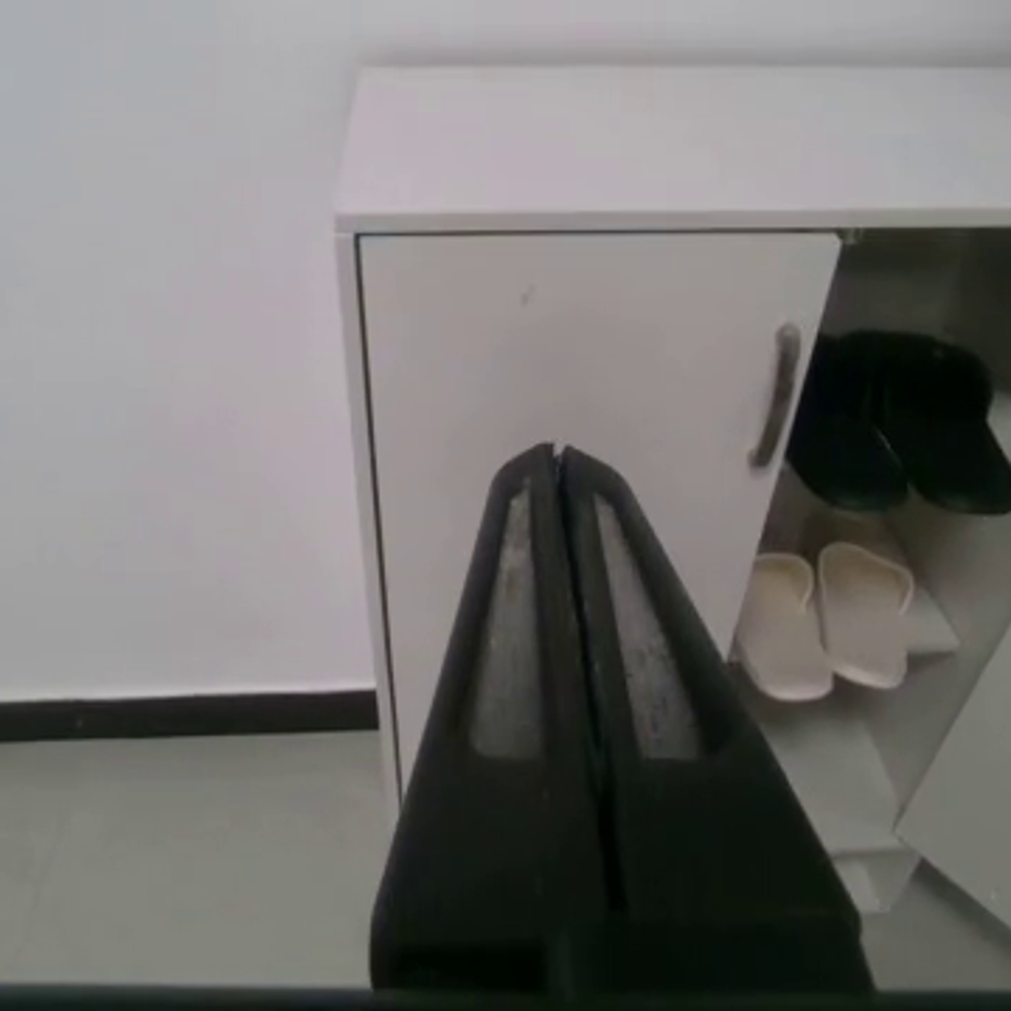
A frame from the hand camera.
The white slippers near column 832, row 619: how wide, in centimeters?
~7.3 cm.
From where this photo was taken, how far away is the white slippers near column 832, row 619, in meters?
~0.751 m.
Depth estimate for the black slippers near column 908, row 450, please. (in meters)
~0.611 m.
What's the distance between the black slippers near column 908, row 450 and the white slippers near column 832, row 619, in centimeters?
~18.9 cm.
